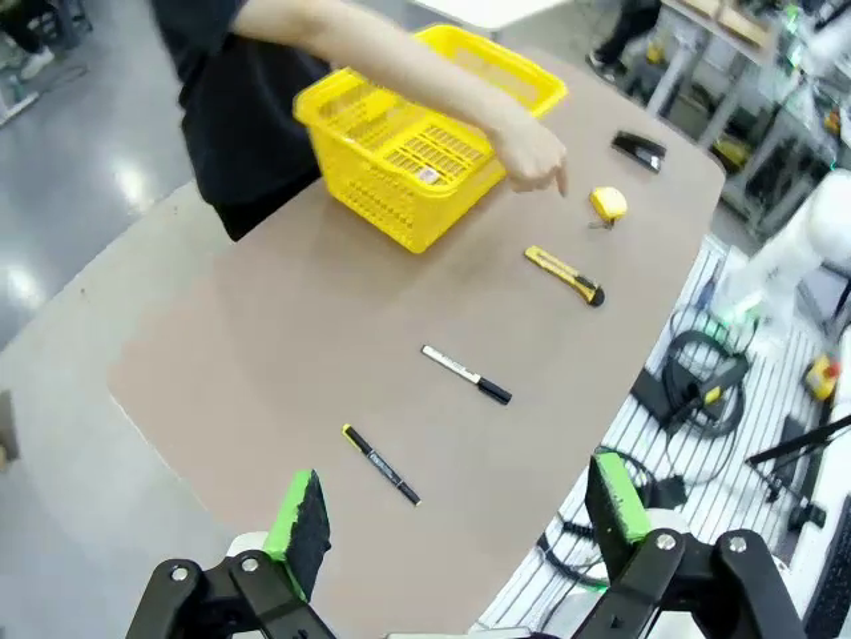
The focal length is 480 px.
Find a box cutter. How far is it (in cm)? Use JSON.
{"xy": [565, 276], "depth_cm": 72.9}
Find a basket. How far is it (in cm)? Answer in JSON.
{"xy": [406, 152], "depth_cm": 80.6}
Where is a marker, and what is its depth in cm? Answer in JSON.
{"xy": [466, 374], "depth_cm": 63.8}
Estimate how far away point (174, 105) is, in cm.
212.1
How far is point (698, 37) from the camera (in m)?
1.789
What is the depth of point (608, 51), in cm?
261.5
